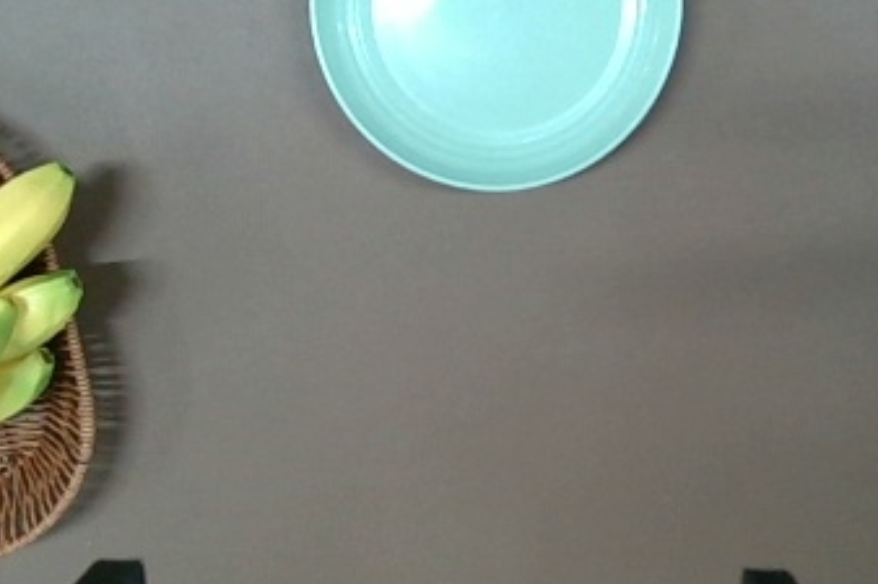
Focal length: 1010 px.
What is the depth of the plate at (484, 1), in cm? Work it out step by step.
Actual size ≈ 19.8 cm
Endpoints: (313, 1), (681, 1)
Size in the image = 681 - 313 = 368 px
Distance from the camera = focal length · actual size / size in the image = 1010 · 19.8 / 368 = 54.3 cm
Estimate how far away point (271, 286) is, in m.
0.59
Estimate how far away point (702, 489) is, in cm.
61.4
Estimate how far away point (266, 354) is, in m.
0.60
